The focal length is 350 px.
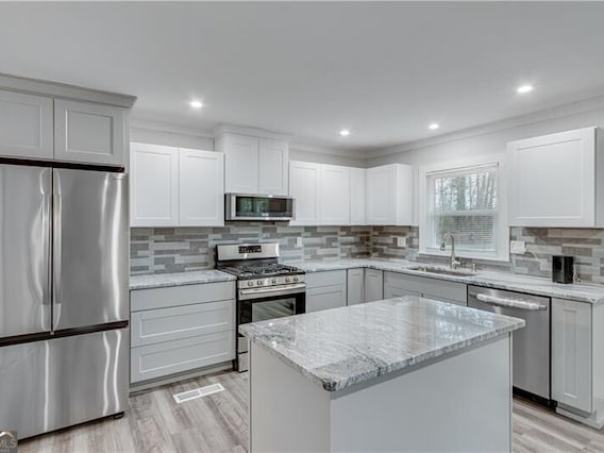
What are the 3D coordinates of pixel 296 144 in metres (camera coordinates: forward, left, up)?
(4.52, 0.08, 1.07)

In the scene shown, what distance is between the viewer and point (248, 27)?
1811mm

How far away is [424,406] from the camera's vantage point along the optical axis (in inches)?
59.8

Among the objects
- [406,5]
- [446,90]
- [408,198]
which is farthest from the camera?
[408,198]

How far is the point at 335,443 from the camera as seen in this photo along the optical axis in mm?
1249

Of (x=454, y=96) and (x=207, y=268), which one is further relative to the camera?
(x=207, y=268)

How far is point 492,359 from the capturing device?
1804 millimetres

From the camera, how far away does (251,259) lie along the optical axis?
407 centimetres

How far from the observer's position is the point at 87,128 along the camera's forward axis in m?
2.48

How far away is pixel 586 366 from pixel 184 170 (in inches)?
143

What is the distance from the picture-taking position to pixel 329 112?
3.25 meters

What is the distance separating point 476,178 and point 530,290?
1.58 m

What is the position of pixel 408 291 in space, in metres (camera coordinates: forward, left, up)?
(3.81, -1.16, -0.71)

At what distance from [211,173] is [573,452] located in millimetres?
3537

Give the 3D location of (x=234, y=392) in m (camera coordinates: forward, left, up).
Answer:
(2.94, 0.58, -1.42)

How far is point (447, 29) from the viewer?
1859 millimetres

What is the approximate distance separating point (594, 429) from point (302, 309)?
246 centimetres

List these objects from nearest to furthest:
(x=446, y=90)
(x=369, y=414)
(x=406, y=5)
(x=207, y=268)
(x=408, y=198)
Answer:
(x=369, y=414) → (x=406, y=5) → (x=446, y=90) → (x=207, y=268) → (x=408, y=198)

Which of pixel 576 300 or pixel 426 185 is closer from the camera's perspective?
pixel 576 300

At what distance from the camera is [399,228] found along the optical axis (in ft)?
15.8

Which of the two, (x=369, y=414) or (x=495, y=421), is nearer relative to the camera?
(x=369, y=414)

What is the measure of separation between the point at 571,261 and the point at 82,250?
387 centimetres

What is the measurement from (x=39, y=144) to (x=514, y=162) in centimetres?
381
